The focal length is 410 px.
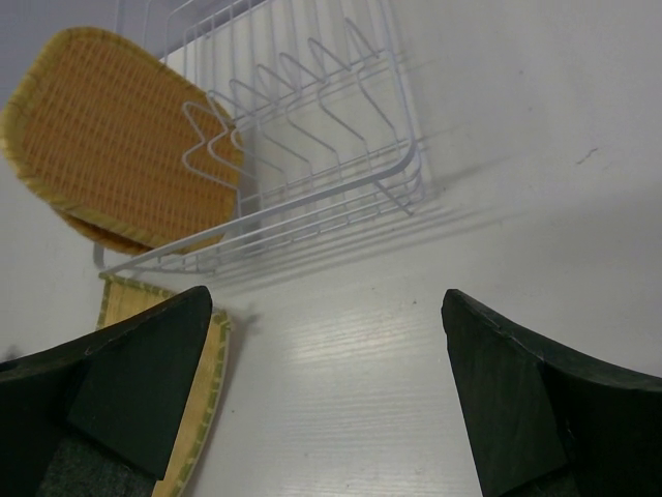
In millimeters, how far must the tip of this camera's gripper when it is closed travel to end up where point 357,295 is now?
224

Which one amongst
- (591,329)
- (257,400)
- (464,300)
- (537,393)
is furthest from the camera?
(257,400)

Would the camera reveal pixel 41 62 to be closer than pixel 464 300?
No

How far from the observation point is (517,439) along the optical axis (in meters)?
0.09

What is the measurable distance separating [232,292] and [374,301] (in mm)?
162

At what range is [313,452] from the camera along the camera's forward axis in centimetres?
34.9

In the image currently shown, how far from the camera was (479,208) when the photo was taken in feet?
1.13

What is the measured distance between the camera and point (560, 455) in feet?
0.23

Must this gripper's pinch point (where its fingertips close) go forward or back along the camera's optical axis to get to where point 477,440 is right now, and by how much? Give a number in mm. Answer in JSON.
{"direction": "back", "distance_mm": 39}

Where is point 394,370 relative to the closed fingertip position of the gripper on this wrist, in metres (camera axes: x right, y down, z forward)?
(0.051, 0.085, 0.189)

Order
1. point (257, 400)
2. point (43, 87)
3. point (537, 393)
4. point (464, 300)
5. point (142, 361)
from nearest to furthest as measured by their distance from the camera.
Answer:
1. point (537, 393)
2. point (142, 361)
3. point (464, 300)
4. point (43, 87)
5. point (257, 400)

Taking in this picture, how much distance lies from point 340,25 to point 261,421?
434 millimetres

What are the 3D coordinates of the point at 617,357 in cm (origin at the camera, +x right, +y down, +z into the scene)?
(19.0, 7.6, 27.6)

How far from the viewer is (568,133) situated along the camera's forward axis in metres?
0.33

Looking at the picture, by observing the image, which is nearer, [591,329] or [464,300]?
[464,300]

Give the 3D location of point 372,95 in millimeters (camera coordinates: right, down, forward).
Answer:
(34, -156, 419)

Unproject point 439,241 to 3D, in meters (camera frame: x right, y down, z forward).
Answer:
(0.086, -0.004, 0.351)

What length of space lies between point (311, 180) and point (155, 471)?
1.124 ft

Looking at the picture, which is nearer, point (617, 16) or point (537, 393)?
point (537, 393)

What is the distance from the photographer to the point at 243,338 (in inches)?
16.19

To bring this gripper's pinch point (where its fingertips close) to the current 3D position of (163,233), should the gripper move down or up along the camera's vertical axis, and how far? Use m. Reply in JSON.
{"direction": "up", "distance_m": 0.030}

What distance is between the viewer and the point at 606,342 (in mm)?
281

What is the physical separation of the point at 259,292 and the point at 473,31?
33.3 centimetres

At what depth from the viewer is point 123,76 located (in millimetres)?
368

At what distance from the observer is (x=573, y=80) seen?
337 millimetres

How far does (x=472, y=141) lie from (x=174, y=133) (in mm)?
282

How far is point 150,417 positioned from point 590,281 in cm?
30.1
